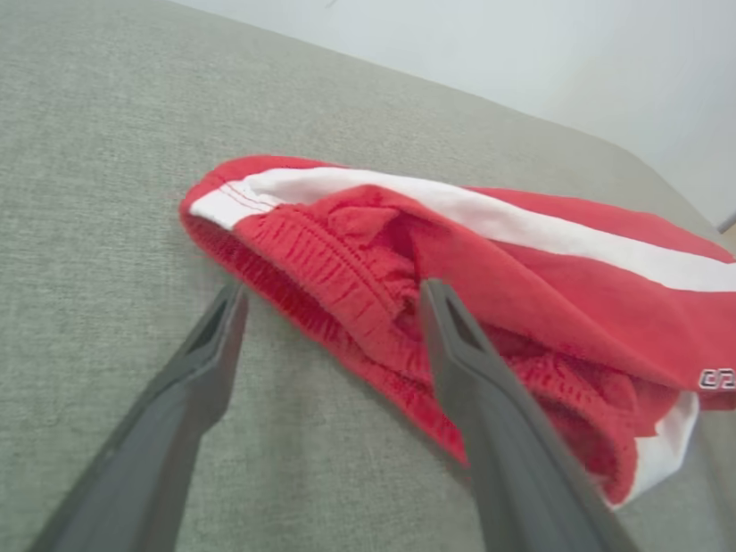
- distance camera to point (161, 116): 0.20 m
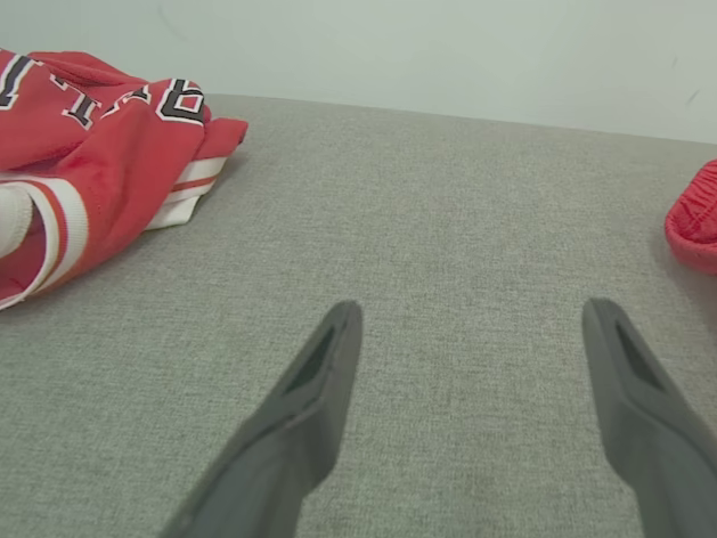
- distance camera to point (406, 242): 0.29 m
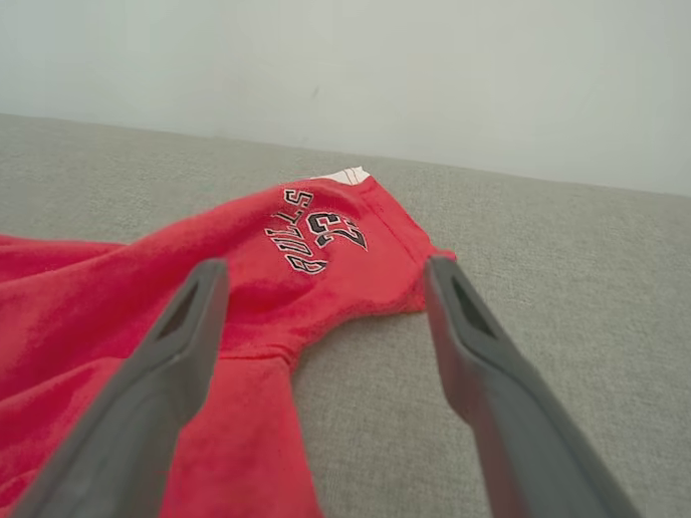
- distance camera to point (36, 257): 0.21 m
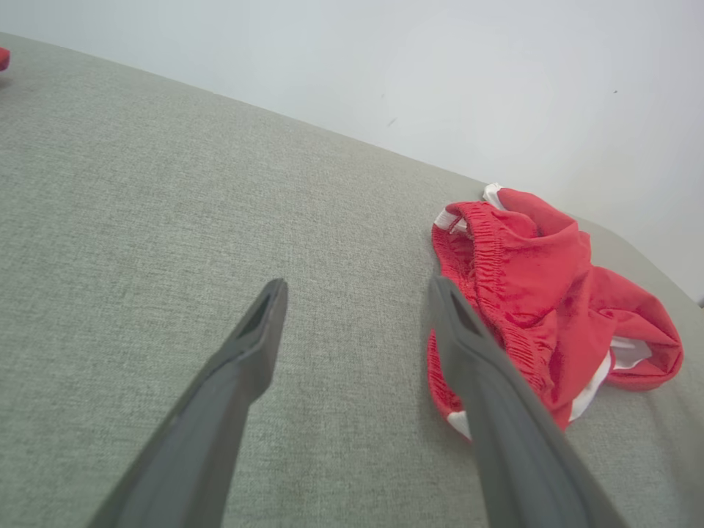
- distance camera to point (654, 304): 0.25 m
